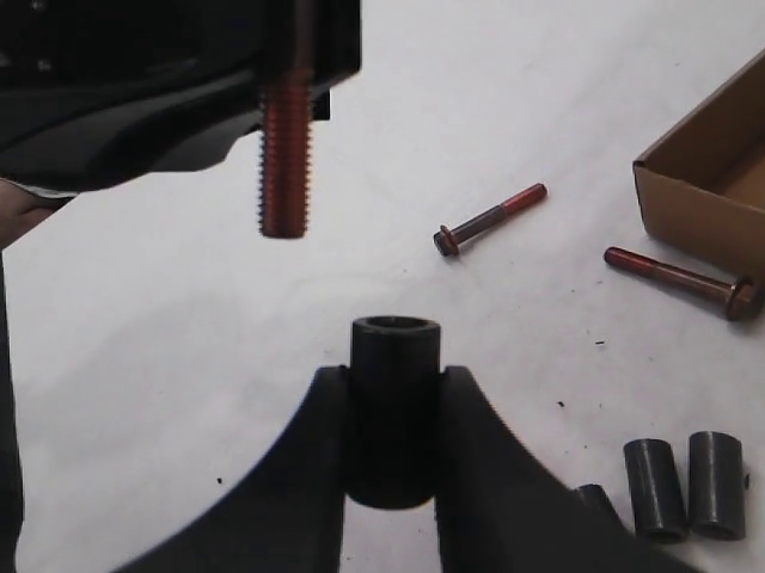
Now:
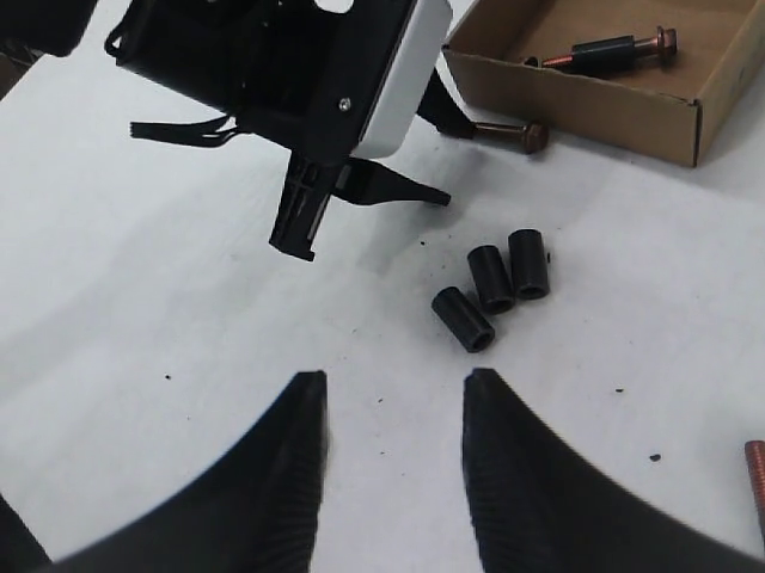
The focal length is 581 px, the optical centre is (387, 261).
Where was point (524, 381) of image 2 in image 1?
out of view
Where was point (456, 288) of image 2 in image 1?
[599, 488]
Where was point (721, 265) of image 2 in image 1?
out of view
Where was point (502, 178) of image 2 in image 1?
[687, 346]
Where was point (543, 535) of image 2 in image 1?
on the gripper
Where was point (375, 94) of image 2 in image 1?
moved
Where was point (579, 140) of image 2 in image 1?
out of view
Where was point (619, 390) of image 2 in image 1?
out of view
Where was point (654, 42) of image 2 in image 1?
out of view
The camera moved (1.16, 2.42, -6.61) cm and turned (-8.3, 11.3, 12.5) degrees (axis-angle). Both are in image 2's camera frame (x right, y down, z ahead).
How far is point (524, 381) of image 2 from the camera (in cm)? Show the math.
Match in image 1: out of view, so can't triangulate
Estimated depth ≈ 28.8 cm
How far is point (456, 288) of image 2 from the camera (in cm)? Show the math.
Match in image 1: (599, 488)
Lens distortion: small
Corrected for the turn = (599, 488) rotated by (8.3, -11.3, -12.5) degrees = (502, 353)
Shift in y = 353 − 288 = 65 px
Pixels from centre = 353 − 261 = 92 px
Depth = (focal length × move down − pixels from centre × move ahead) / shift = (581 × 2.42 − 92 × (-6.61)) / 65 = (1406.02 − (-608.12)) / 65 = 2014.14 / 65 = 31.0 cm
